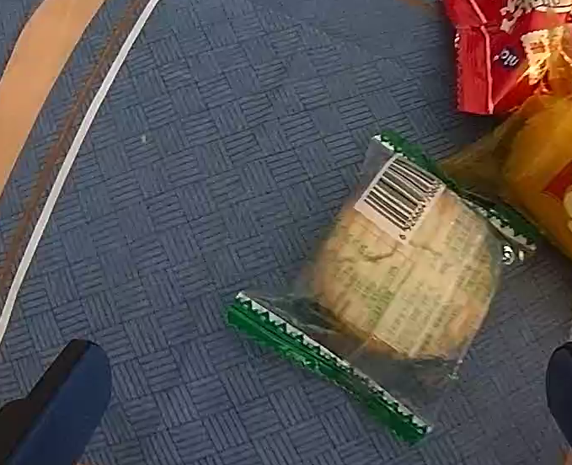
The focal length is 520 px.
depth of the spot at x=61, y=156
In inches, please. Digits only. 6.4
Estimate, in the real 3D scene, the distance from the spot at x=449, y=55 to the spot at x=29, y=168. In inches, please. Digits only. 6.2
Report the depth value at the spot at x=144, y=305. In inches, please. Digits only. 6.0
camera to the spot at x=461, y=2 distance pls
In inches, please. Digits only. 6.9
what depth is the spot at x=473, y=118 at
In inches, please. Digits only. 6.8
Let me know the depth of the spot at x=29, y=168. In inches, please. Digits only. 6.3
